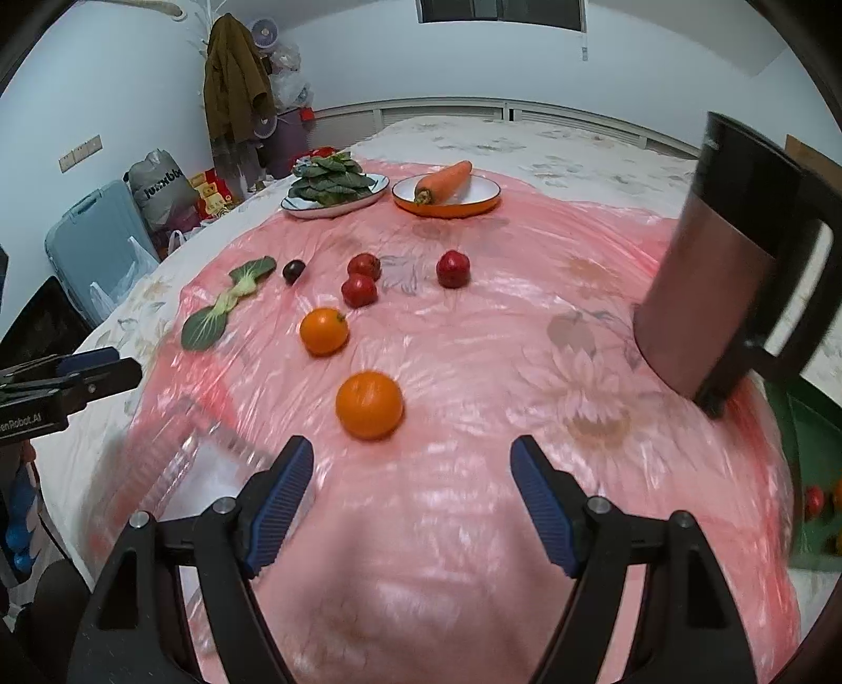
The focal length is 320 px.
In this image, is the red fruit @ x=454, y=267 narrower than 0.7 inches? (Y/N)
N
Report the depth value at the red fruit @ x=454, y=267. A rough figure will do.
12 inches
